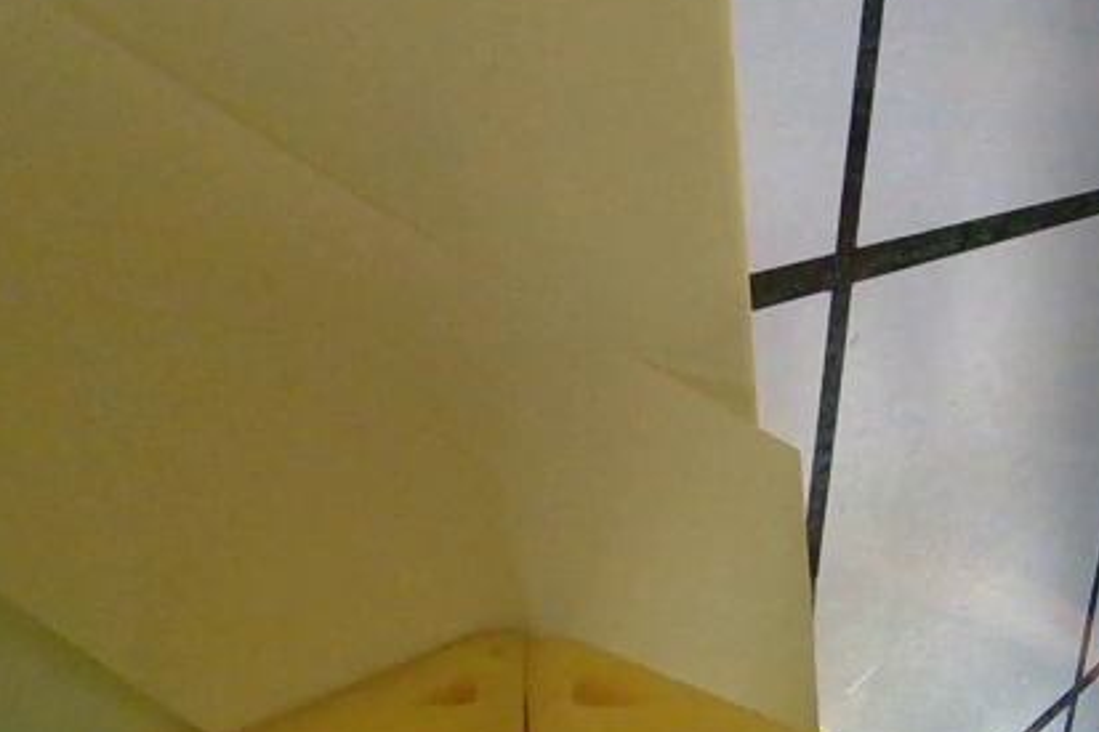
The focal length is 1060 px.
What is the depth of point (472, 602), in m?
0.085
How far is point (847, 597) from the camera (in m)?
0.133
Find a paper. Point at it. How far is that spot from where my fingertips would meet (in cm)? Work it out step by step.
Where the fingertips would meet: pixel (511, 690), depth ≈ 9.4 cm
Paper: pixel (267, 448), depth ≈ 7.0 cm
Forward = object depth − fingertip depth = 7.0 − 9.4 = -2.4 cm
Right of the fingertips ≈ -1.7 cm
Down from the fingertips ≈ -2.5 cm
Distance = √(forward² + right² + down²) = √((-2.4)² + (-1.7)² + (-2.5)²) = 3.9 cm
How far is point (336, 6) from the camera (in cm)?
6.8
